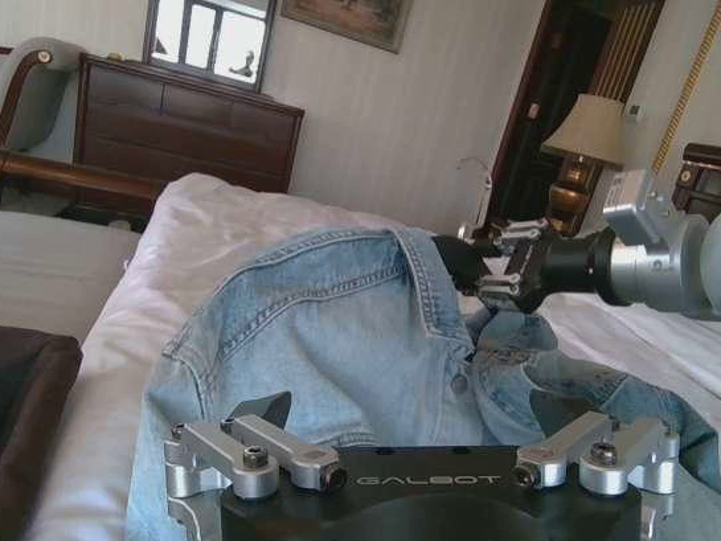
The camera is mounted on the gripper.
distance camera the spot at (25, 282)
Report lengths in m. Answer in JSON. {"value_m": 1.08}
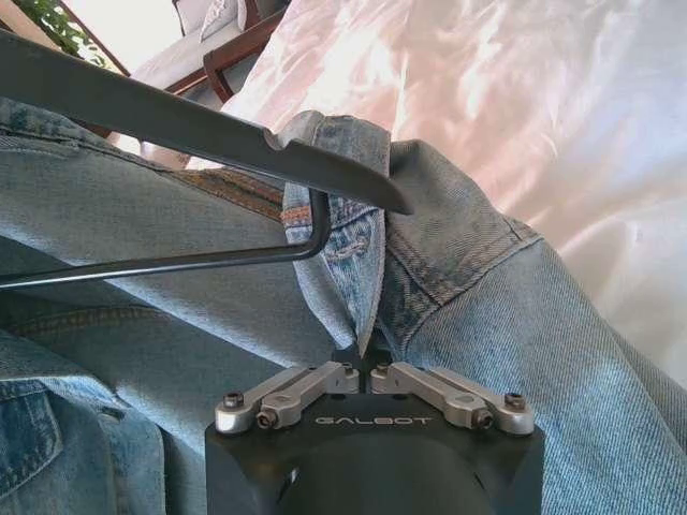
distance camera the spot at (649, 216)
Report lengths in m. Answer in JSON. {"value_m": 0.31}
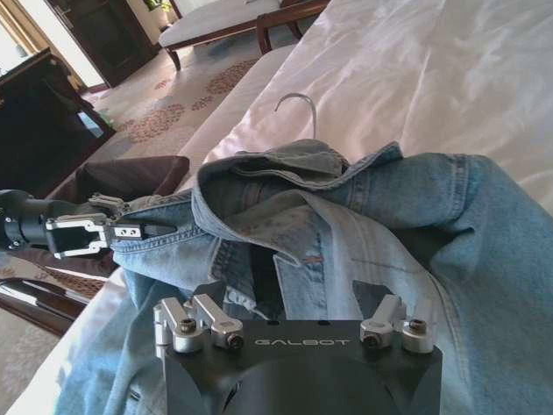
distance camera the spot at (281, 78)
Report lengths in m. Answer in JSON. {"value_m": 0.98}
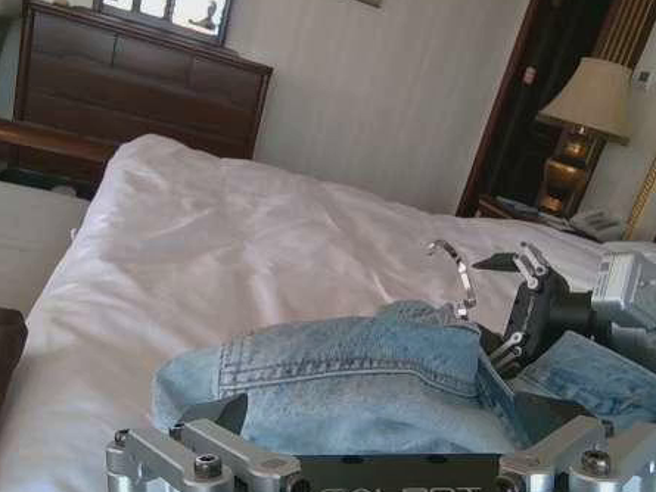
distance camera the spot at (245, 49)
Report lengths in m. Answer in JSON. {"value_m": 3.45}
